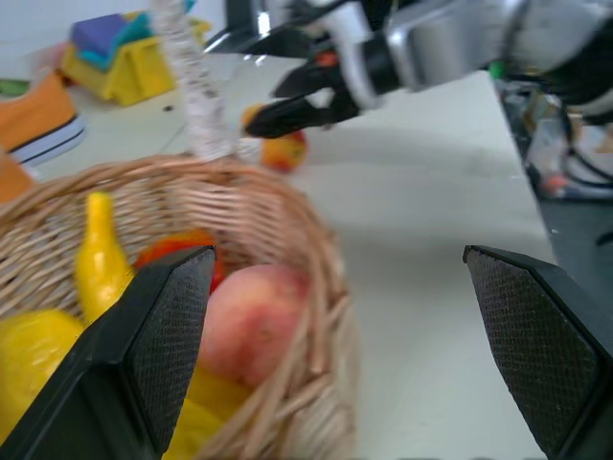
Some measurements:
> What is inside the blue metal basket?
The basket is not blue metal but brown wicker, and it holds a pink-red peach and several yellow items.
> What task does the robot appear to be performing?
Sorting or picking up objects
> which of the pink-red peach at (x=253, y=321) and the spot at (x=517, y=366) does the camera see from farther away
the pink-red peach at (x=253, y=321)
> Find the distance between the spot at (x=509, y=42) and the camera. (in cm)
23.6 cm
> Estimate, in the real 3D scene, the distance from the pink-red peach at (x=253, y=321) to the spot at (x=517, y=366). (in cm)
11.9 cm
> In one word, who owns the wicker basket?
Unknown
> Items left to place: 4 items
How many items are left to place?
There are 4 items left to place.
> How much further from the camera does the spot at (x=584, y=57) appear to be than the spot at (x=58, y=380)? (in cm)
17.9 cm
